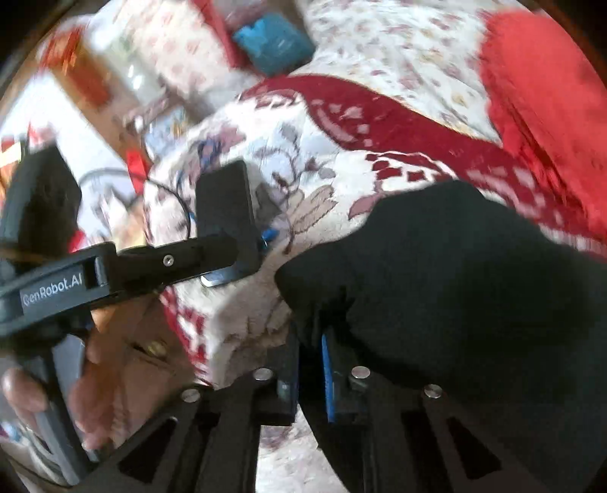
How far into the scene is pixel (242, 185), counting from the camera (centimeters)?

around 25.8 centimeters

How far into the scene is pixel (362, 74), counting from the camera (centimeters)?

around 32.8 centimeters

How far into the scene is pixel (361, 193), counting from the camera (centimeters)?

around 22.4 centimeters

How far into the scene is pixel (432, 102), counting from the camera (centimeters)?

around 26.8 centimeters

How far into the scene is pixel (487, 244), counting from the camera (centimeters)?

around 7.8 centimeters

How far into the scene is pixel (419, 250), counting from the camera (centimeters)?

around 10.1 centimeters

